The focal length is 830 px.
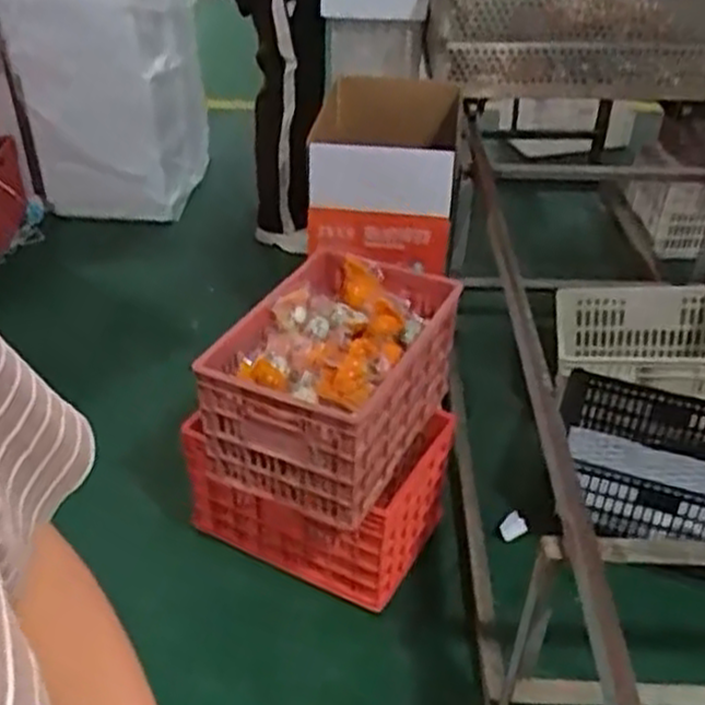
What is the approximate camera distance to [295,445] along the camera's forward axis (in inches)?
53.90

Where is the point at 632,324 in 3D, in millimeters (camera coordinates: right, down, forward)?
(741, -74, 2237)

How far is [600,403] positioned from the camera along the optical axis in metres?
1.93

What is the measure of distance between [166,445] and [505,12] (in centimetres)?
146.2

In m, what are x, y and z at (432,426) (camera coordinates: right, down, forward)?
(0.164, 0.153, 1.714)

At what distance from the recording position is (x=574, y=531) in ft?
3.71

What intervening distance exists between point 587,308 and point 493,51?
685mm

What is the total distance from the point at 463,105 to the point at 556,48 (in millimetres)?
323

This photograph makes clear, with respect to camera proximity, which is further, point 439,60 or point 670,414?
point 439,60

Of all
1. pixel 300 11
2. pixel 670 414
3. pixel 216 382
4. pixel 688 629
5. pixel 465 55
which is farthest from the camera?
pixel 300 11

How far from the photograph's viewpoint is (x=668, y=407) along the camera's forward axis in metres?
1.88

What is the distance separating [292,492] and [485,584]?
1.713 ft

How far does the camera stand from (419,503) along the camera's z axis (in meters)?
1.61

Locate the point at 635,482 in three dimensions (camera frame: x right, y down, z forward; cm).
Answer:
(55.2, 25.5, 163.6)

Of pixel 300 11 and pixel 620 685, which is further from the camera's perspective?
pixel 300 11

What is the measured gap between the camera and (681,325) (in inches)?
86.85

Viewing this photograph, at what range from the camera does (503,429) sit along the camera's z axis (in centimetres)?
200.1

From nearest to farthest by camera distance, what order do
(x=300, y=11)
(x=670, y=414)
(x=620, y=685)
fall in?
(x=620, y=685) < (x=670, y=414) < (x=300, y=11)

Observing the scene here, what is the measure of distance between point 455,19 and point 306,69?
577 millimetres

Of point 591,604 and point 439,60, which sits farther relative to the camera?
point 439,60

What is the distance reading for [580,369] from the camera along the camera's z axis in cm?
190.7

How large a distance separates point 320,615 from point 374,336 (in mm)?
589

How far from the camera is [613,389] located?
1.89 meters
